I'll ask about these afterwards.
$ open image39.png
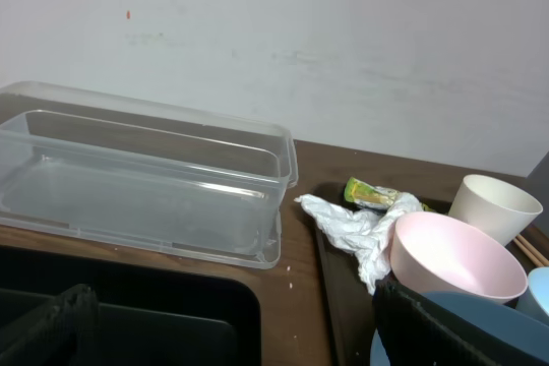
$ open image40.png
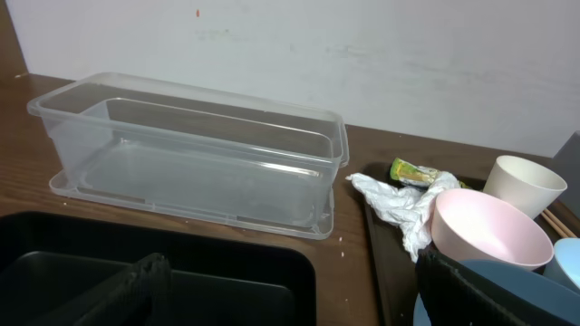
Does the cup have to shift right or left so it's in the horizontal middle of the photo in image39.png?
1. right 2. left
2
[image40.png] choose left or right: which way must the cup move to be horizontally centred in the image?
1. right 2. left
2
